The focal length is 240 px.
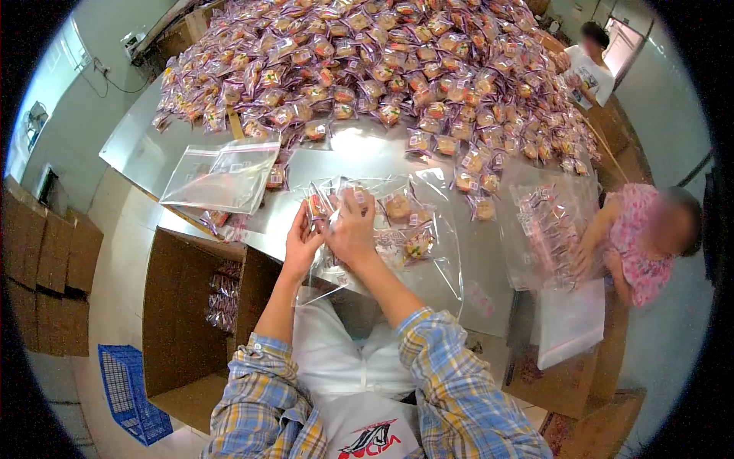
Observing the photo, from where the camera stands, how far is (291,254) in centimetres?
42.7

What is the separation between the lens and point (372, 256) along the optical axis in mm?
445

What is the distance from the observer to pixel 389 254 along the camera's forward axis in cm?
51.6

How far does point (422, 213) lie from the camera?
51.3 centimetres

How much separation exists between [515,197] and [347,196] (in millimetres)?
505

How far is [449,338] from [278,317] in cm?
28.3

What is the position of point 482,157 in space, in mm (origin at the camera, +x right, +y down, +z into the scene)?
(338, -197, 580)

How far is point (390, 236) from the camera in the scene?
1.727 ft

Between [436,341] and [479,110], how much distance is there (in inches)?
25.49

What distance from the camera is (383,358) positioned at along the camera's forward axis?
502 mm

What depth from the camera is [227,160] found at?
56.2 centimetres

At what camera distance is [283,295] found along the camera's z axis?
0.39 metres

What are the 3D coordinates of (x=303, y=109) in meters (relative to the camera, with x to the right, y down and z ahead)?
(-0.165, -0.332, 0.591)

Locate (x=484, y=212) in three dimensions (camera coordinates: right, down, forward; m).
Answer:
(0.309, -0.038, 0.539)

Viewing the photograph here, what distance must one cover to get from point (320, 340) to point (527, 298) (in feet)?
1.75

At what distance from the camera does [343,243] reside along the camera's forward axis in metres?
0.43
